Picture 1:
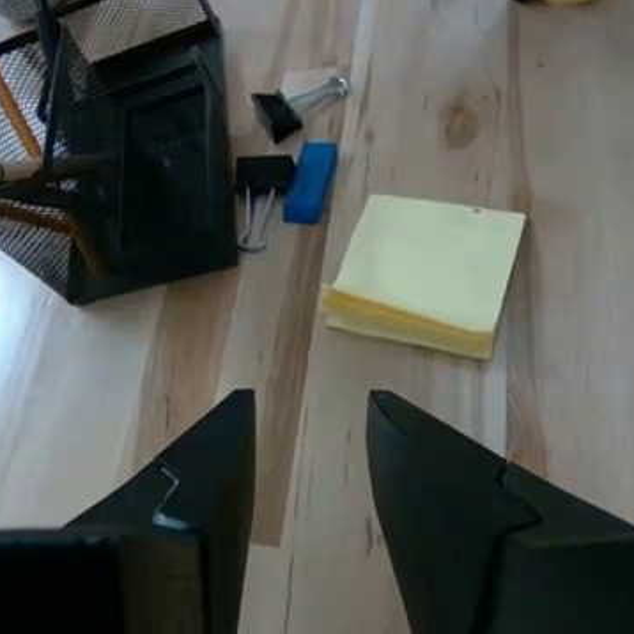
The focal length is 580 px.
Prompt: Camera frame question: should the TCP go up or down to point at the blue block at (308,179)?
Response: To aim directly at the blue block at (308,179), the end effector must shift, in its own camera frame, up.

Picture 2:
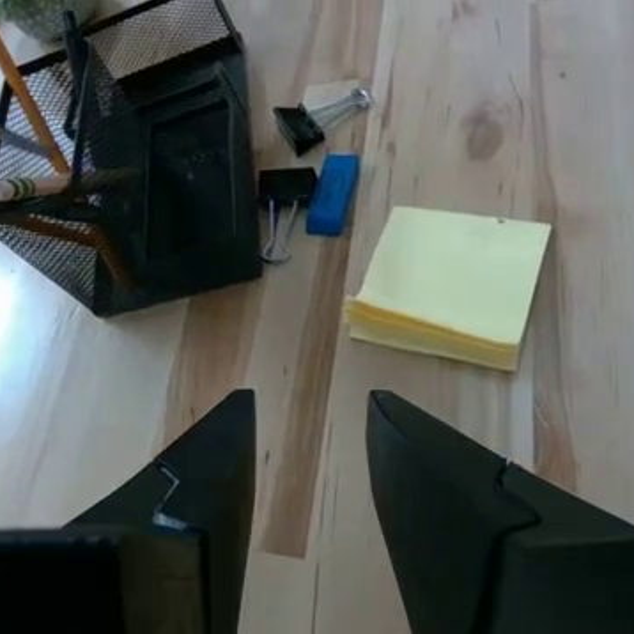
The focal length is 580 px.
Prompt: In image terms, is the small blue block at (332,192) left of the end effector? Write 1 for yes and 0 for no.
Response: 0

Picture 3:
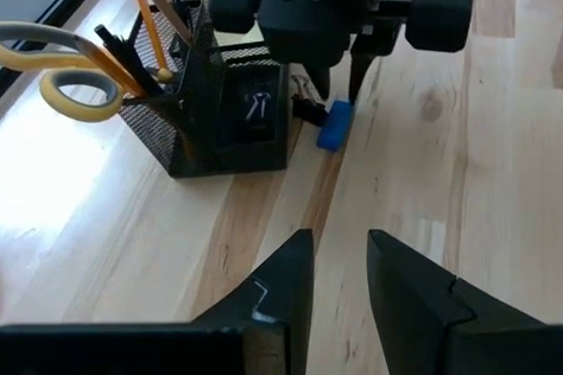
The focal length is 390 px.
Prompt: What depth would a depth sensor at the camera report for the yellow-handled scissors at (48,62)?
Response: The distance from the camera to the yellow-handled scissors at (48,62) is 20.3 centimeters.

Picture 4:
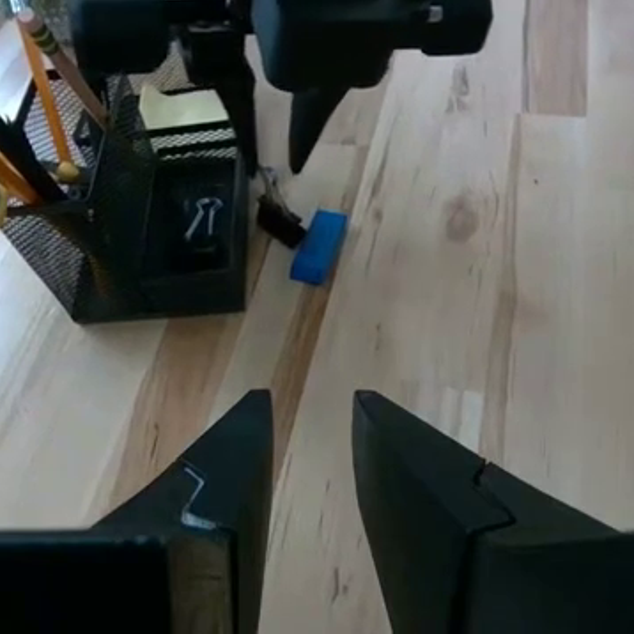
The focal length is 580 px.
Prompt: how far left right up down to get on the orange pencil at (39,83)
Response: Lining the jaws up with the orange pencil at (39,83) requires a translation of 12.9 centimeters to the left and 6.9 centimeters up.

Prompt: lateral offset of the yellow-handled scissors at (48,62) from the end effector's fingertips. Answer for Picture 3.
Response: The left-right offset of the yellow-handled scissors at (48,62) with respect to the end effector is 15.1 centimeters to the left.

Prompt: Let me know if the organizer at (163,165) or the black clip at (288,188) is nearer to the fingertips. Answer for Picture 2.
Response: Checking the organizer at (163,165) against the black clip at (288,188), the one nearer my gripper is the black clip.

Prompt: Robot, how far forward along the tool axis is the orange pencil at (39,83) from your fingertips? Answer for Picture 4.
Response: For the fingertips to be even with the orange pencil at (39,83), the arm must advance 22.0 centimeters.

